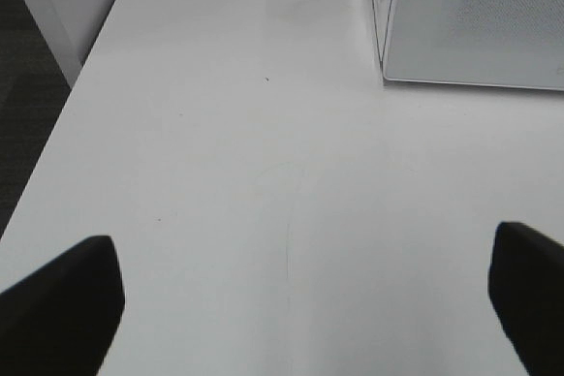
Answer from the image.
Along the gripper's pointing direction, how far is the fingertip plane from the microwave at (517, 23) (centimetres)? ~38 centimetres.
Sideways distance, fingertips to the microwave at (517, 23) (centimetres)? 21 centimetres right.
